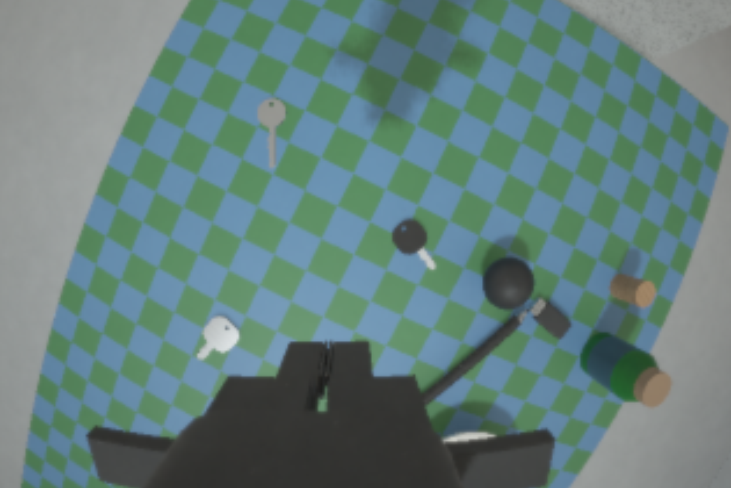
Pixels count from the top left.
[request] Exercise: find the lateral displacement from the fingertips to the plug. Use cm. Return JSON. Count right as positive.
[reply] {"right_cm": 18.1}
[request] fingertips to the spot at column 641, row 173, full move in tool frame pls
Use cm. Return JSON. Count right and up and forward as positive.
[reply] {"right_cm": 28.3, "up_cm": 7.4, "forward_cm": 20.1}
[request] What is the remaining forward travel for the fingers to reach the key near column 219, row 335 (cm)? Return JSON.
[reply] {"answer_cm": 19.0}
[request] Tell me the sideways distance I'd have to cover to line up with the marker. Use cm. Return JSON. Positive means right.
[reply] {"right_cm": 11.1}
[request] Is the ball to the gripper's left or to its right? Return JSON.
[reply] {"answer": "right"}
